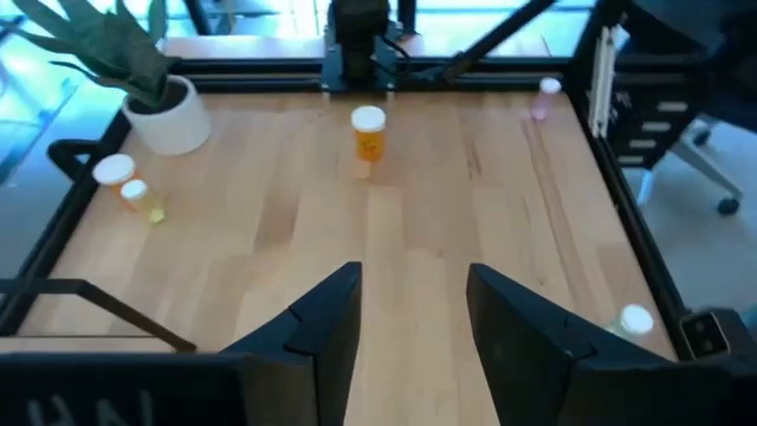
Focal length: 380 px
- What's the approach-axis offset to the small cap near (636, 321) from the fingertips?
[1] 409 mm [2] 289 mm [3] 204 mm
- [3]
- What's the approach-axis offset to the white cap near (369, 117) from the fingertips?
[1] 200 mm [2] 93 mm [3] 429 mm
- [3]
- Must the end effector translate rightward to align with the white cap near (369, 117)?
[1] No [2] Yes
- [1]
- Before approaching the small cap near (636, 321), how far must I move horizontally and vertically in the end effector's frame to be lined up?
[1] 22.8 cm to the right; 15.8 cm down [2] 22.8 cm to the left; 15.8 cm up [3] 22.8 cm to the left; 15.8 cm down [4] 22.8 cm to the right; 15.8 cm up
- [1]
